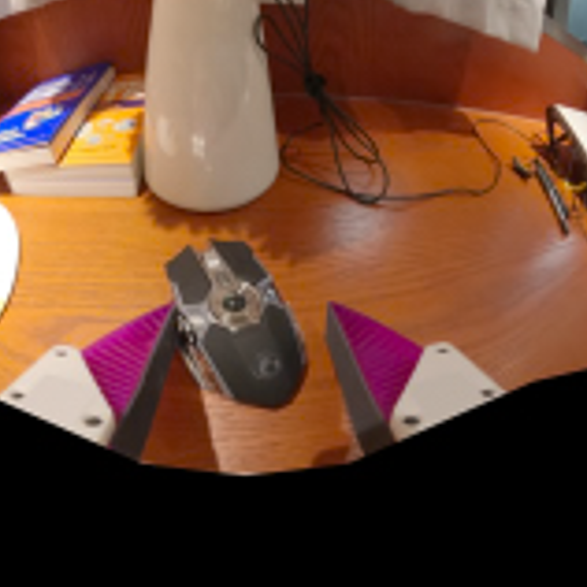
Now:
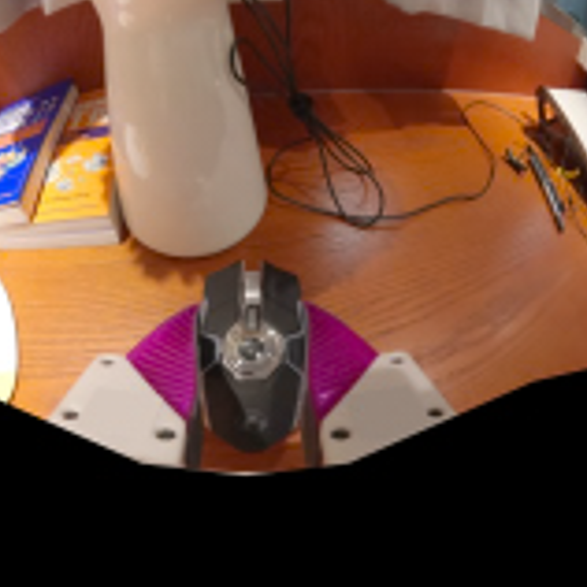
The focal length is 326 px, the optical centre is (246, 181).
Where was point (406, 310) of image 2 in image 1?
[407, 279]
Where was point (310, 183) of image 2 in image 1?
[321, 166]
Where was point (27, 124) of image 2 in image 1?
[65, 92]
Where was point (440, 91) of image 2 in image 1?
[453, 107]
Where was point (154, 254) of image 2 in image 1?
[167, 206]
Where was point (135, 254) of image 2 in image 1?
[149, 206]
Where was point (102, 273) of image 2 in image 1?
[115, 219]
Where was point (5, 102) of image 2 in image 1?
[44, 76]
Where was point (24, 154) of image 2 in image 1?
[59, 110]
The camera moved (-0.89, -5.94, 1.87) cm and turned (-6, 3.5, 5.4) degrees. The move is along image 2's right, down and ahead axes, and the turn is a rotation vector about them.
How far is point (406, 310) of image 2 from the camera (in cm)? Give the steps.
Same point in image 1: (407, 279)
Lens distortion: too large to triangulate
Depth by eye ≈ 21.7 cm
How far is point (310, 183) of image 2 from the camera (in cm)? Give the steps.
Same point in image 1: (321, 166)
Lens distortion: small
Corrected for the turn = (321, 166) rotated by (6, -3.5, -5.4) degrees = (298, 126)
Parallax in y = 126 − 183 = -57 px
Pixels from centre = 126 − 181 = -55 px
Depth = (focal length × move down − pixels from centre × move ahead) / parallax = (326 × (-5.94) − (-55) × 1.87) / (-57) = (-1936.44 − (-102.85)) / (-57) = -1833.59 / (-57) = 32.2 cm
